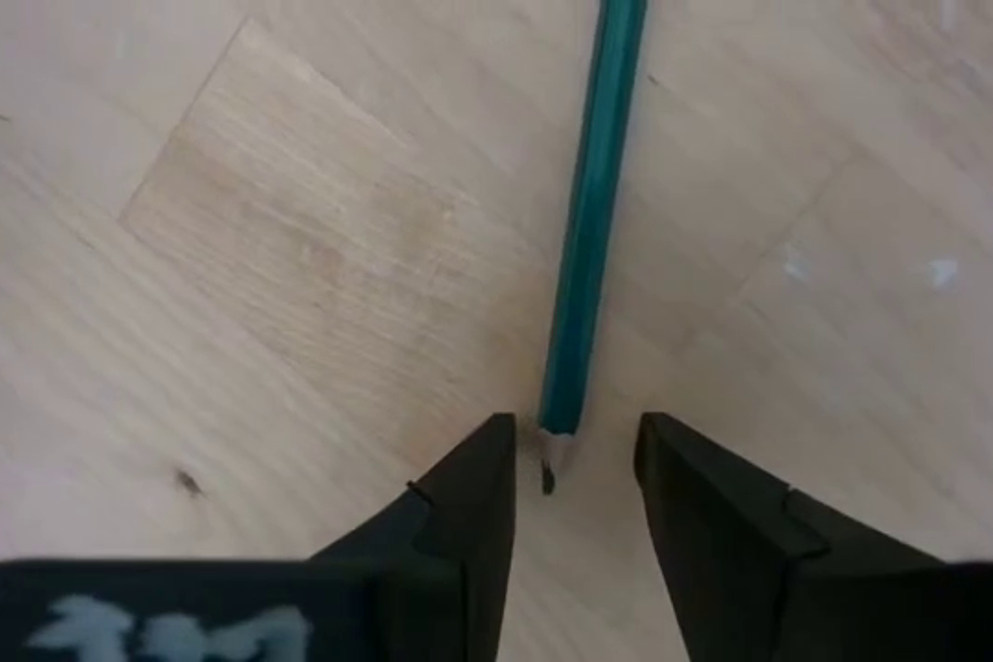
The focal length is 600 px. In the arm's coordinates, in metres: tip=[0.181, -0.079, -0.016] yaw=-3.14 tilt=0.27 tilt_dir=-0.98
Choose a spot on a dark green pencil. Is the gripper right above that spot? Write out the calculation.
Dark green pencil: pixel (589, 221)
Spot straight below the gripper: (577, 434)
Gap right in the picture ≈ 0.002 m
Gap up in the picture ≈ 0.038 m
Picture right, in the arm's axes = (cos(yaw), sin(yaw)) = (cos(-3.14), sin(-3.14)) = (-1.000, -0.002)
Picture up, in the arm's axes = (-sin(yaw), cos(yaw)) = (0.002, -1.000)
Move = gap right × picture right + gap up × picture up = 0.002 × (-1.000, -0.002) + 0.038 × (0.002, -1.000) = (-0.002, -0.038) m
Target = tip + move = (0.181, -0.079) + (-0.002, -0.038) = (0.179, -0.117) m
Length of the move = √((-0.002)² + (-0.038)²) = 0.038 m
Lined up (within 0.02 m)? 0.038 ≥ 0.02, so no
